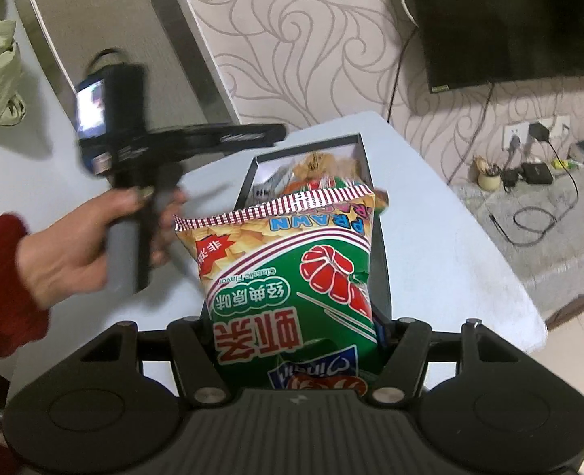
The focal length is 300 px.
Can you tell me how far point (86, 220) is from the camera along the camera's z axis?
0.664 feet

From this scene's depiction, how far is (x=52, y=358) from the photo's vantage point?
0.354 meters

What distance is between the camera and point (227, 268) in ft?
0.315

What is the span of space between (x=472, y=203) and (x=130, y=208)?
3.013 ft

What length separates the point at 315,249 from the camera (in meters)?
0.096

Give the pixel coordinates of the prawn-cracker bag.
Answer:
(288, 272)

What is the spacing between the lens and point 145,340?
0.081 metres

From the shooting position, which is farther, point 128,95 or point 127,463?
point 128,95

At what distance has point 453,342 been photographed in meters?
0.080

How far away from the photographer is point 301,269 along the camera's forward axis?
0.094m

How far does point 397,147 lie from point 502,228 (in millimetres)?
526

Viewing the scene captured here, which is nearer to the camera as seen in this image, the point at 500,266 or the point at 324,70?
the point at 500,266

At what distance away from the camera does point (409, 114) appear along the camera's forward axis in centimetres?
72.6

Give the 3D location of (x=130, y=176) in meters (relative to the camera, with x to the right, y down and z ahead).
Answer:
(-0.129, -0.049, 0.214)

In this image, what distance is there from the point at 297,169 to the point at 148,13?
499 millimetres

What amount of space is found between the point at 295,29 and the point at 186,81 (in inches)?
10.66

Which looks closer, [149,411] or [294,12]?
[149,411]

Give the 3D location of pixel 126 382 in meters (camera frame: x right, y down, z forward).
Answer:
(-0.038, 0.033, 0.056)

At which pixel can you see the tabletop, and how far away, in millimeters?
(442, 240), 309 millimeters
